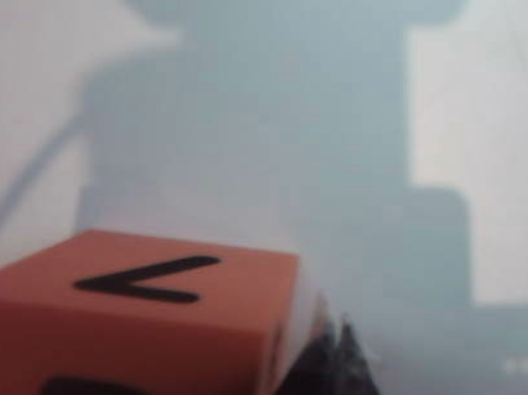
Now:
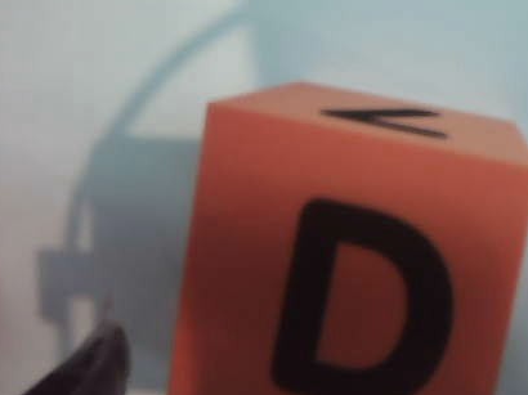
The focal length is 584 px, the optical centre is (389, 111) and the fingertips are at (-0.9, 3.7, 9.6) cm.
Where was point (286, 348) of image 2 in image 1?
out of view
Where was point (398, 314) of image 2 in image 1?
out of view
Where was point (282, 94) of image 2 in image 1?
[50, 260]
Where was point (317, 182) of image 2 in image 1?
[55, 363]
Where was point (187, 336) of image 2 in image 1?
out of view
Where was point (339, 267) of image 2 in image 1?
out of view
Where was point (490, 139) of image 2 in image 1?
[246, 293]
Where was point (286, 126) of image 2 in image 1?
[24, 311]
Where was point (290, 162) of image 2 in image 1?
[28, 345]
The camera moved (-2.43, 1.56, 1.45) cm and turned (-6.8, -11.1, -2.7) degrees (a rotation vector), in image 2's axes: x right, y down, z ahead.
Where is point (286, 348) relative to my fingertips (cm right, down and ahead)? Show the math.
In image 1: out of view, so can't triangulate
Depth ≈ 9.0 cm
Right of the camera = (x − centre x) × depth / focal length = (286 − 389) × 9.0 / 584 = -1.6 cm
Down from the camera = (y − centre y) × depth / focal length = (348 − 111) × 9.0 / 584 = 3.7 cm
From the fingertips = (right, down, depth) − fingertips = (-1.6, 3.7, 9.0) − (-0.9, 3.7, 9.6) = (-0.7, 0.0, -0.6) cm
Is that point where the fingertips would close? yes
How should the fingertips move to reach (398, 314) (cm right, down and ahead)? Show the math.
In image 1: out of view, so can't triangulate
Depth ≈ 8.8 cm
Right of the camera = (x − centre x) × depth / focal length = (398 − 389) × 8.8 / 584 = 0.1 cm
Down from the camera = (y − centre y) × depth / focal length = (314 − 111) × 8.8 / 584 = 3.1 cm
From the fingertips = (right, down, depth) − fingertips = (0.1, 3.1, 8.8) − (-0.9, 3.7, 9.6) = (1.0, -0.6, -0.8) cm
Is that point where the fingertips would close? yes
